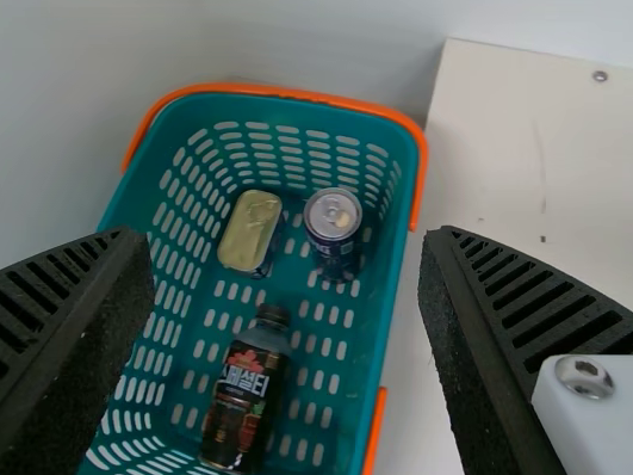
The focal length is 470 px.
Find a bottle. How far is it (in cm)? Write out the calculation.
Pixel: (249, 386)
Opposite edges: (218, 378), (280, 396)
Span in pixels = √((280 − 218)² + (396 − 378)²) = 65 px
Real span ≈ 6.5 cm
Distance from the camera = focal length × real span ÷ span in pixels = 470 × 6.5 ÷ 65 = 47.0 cm
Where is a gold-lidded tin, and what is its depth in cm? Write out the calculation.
Pixel: (252, 233)
Opposite edges: (239, 271), (270, 193)
Span in pixels = √((270 − 239)² + (271 − 193)²) = 84 px
Real span ≈ 10.2 cm
Distance from the camera = focal length × real span ÷ span in pixels = 470 × 10.2 ÷ 84 = 57.1 cm
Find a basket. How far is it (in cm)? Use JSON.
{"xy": [223, 139], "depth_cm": 53.8}
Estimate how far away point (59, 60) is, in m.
0.438
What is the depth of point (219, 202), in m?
0.585
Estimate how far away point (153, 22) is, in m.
0.548
